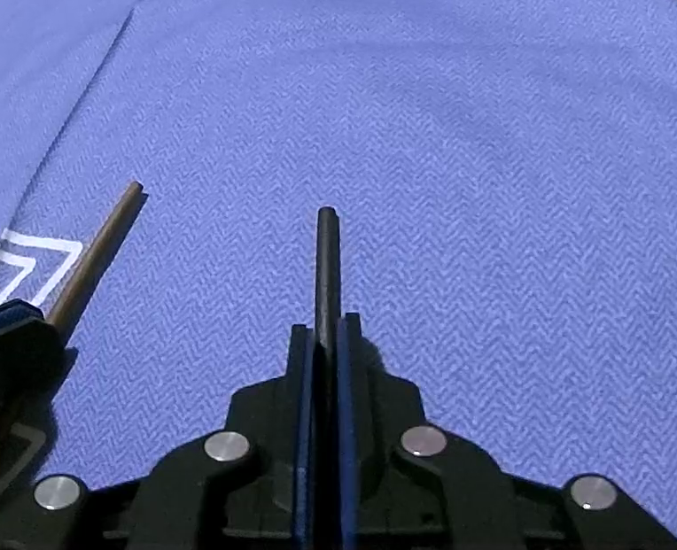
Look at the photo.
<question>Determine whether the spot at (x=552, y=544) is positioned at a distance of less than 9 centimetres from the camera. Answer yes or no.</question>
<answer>Yes.</answer>
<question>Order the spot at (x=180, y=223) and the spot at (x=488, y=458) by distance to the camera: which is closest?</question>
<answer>spot at (x=488, y=458)</answer>
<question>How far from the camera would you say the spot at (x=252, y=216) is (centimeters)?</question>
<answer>15.7</answer>
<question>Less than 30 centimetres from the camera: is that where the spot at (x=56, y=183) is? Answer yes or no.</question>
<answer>Yes.</answer>
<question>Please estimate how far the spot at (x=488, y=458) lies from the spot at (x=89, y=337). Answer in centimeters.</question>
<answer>11.9</answer>
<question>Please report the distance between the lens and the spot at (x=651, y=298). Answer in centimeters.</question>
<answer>12.0</answer>
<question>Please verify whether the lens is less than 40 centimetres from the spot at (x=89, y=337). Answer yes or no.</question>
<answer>Yes.</answer>
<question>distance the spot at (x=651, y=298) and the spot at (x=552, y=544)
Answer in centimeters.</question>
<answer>7.8</answer>
